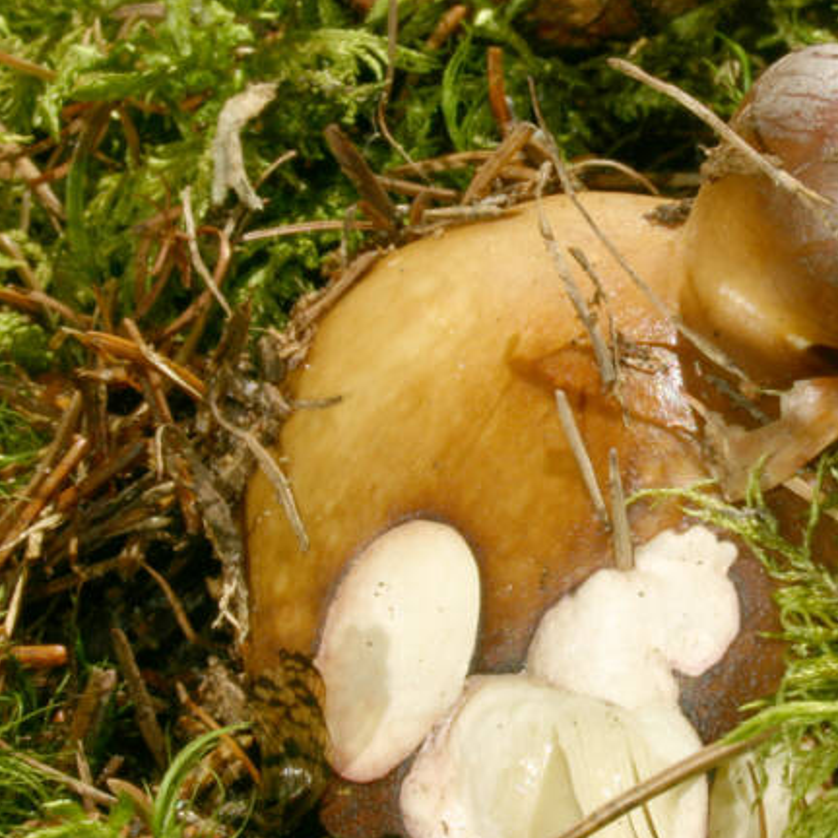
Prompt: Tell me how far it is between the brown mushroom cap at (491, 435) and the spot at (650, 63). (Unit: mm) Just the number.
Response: 70

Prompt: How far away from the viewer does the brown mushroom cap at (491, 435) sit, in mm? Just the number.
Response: 191

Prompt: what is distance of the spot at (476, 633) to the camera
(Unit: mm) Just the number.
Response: 185

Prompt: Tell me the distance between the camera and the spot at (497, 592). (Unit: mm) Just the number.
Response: 186

